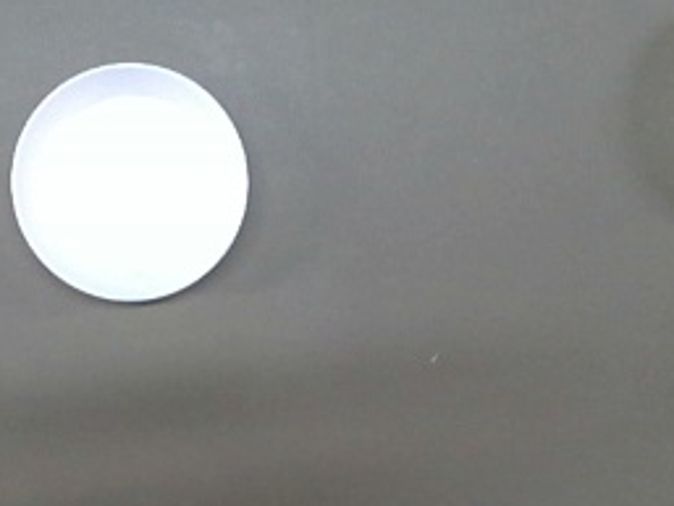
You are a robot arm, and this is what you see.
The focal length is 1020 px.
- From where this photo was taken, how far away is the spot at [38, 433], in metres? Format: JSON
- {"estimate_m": 0.541}
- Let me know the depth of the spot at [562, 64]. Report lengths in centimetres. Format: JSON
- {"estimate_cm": 57.3}
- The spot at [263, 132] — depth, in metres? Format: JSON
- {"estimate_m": 0.551}
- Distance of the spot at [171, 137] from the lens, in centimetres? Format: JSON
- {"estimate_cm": 54.0}
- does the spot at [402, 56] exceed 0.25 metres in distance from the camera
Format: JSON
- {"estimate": true}
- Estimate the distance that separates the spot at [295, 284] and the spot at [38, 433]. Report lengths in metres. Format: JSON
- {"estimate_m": 0.164}
